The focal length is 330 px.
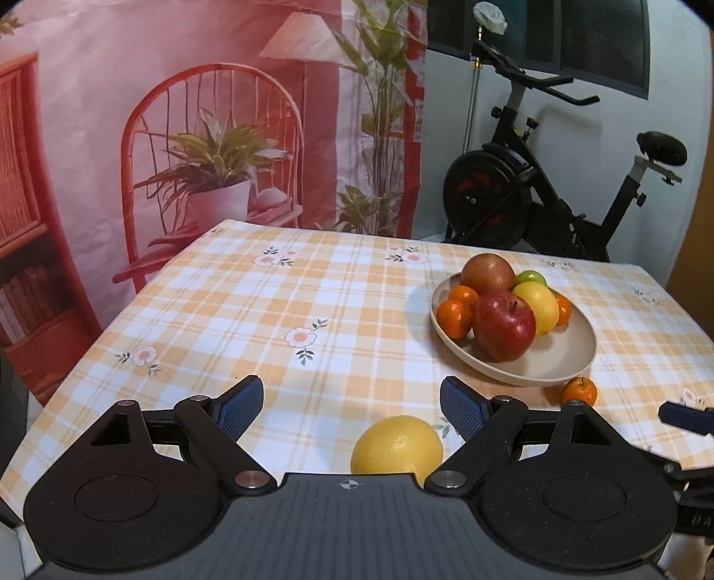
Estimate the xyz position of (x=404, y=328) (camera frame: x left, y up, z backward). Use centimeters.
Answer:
(-5.6, -2.8, -34.7)

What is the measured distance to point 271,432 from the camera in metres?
0.238

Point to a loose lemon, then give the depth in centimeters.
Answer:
(396, 449), 17.7 centimeters

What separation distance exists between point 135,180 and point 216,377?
0.410 m

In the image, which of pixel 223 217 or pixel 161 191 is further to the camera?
pixel 223 217

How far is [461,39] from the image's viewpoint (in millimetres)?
1326

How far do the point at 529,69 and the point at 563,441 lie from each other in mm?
1888

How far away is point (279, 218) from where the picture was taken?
29.16 inches

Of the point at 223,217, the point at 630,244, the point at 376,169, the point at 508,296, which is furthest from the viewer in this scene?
the point at 630,244

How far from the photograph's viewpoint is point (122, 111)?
380 millimetres

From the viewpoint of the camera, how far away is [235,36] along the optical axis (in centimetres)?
44.8

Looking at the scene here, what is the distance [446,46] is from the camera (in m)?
1.307

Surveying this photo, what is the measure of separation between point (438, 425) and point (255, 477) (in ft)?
0.705

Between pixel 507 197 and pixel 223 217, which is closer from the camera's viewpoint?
pixel 223 217

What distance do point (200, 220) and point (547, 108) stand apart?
1519 mm

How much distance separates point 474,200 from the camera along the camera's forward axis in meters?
1.382

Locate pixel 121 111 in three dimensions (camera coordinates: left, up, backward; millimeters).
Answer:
(370, 308, -378)

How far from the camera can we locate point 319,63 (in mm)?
609
